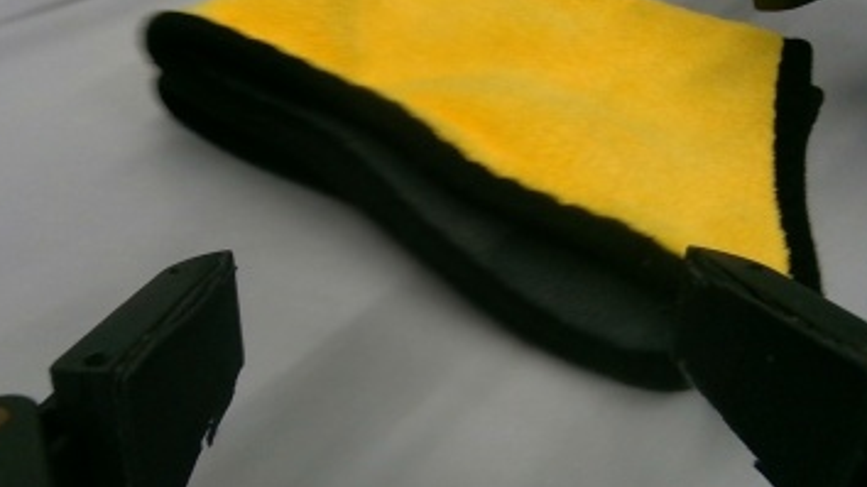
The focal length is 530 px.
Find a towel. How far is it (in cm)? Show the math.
Location: (559, 126)
Edges: (149, 21), (811, 243)
Size in pixels = √((811 − 149)² + (243 − 21)²) = 698 px
Physical size ≈ 23.6 cm
Distance = focal length × physical size ÷ size in pixels = 530 × 23.6 ÷ 698 = 17.9 cm
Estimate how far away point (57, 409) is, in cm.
6.1
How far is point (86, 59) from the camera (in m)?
0.180
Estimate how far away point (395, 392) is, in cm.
14.1
